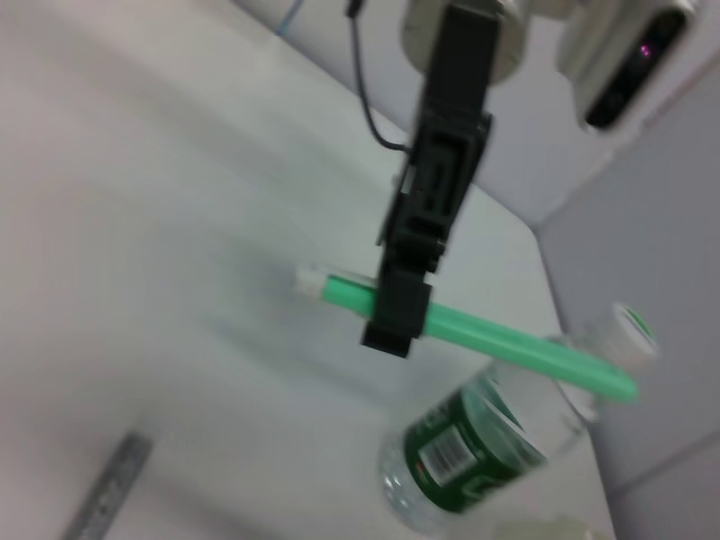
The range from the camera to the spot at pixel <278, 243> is 51 cm.
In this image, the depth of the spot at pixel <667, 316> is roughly 66 cm.
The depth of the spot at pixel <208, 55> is 62 cm.
